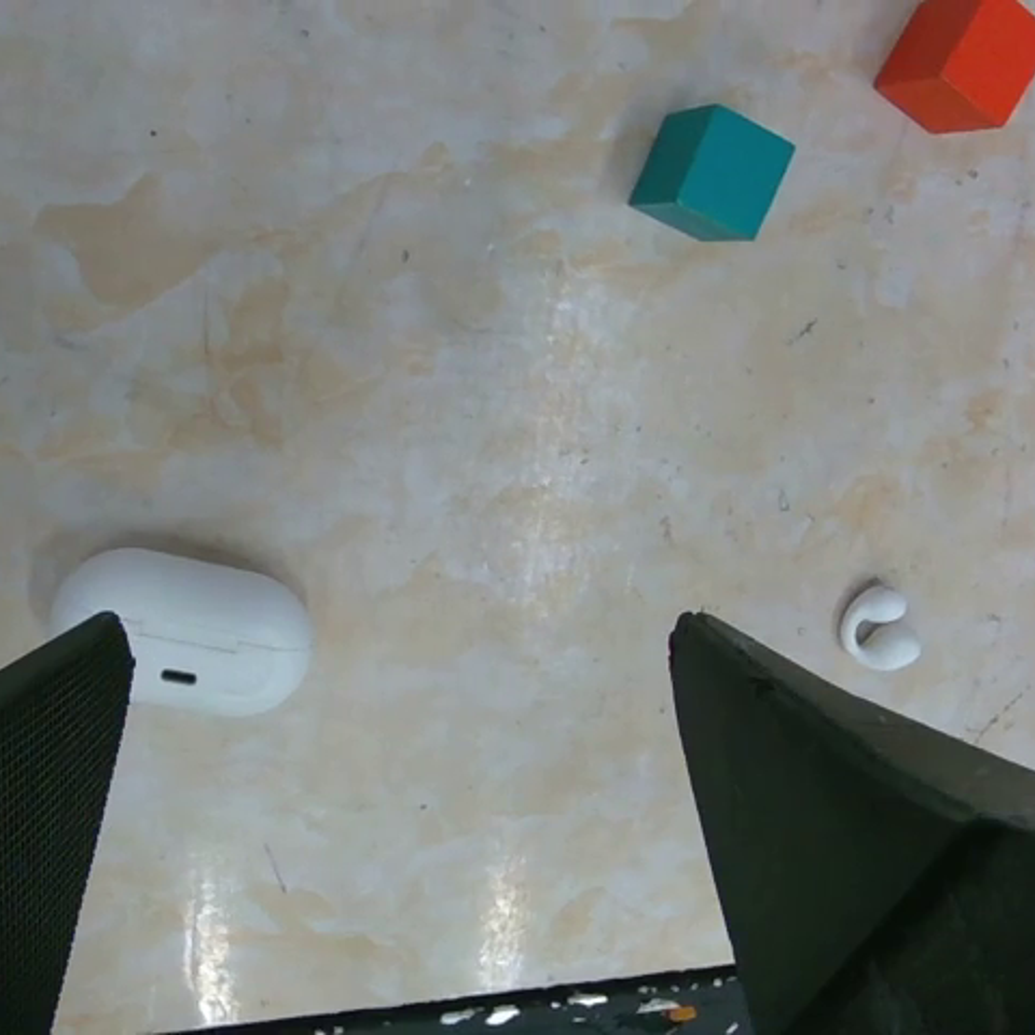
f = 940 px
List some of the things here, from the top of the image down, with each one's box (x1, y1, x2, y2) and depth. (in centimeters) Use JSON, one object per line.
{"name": "teal cube", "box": [630, 106, 796, 242], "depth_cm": 22.5}
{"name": "white earbud", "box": [839, 584, 921, 671], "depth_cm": 30.5}

